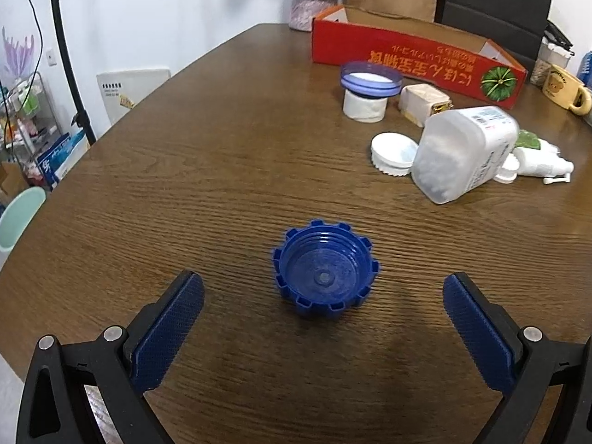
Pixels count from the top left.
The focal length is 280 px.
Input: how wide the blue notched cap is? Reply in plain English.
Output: Around 5 centimeters across.
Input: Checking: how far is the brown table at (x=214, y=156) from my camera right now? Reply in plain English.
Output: About 22 centimeters from the camera.
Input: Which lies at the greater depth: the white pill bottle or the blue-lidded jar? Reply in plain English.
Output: The blue-lidded jar sits farther back.
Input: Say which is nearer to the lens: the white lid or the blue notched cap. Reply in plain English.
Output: The blue notched cap, I think.
